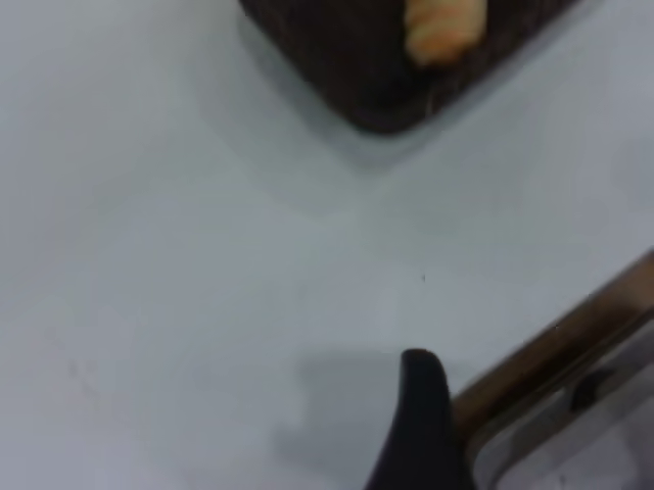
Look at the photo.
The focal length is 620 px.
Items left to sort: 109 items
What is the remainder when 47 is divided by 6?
The remainder is 5, because 6 times 7 is 42 and 47 minus 42 is 5.
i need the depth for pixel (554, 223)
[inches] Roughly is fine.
It's roughly 20in from the lens.
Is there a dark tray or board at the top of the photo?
Yes, a dark brown tray or board is partly visible at the top.
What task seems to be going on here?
The gripper may be moving food between containers on a table, but the photo alone doesn't make the task certain.
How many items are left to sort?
109 items.
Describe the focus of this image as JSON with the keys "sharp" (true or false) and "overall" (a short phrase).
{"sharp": false, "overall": "soft and blurry"}
